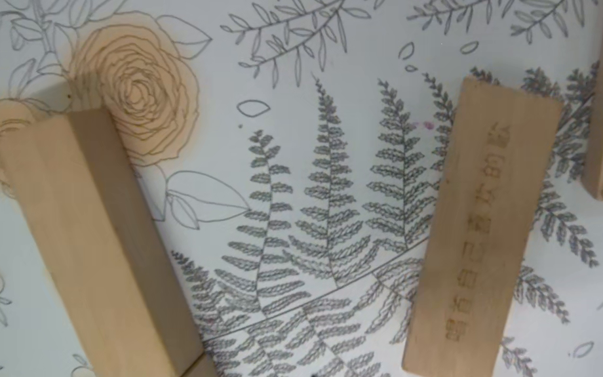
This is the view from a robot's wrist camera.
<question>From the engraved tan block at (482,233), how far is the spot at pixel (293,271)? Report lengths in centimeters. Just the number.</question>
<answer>6.0</answer>
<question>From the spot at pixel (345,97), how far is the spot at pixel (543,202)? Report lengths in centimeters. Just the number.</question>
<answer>6.3</answer>
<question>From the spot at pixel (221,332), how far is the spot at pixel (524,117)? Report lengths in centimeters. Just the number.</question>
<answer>11.2</answer>
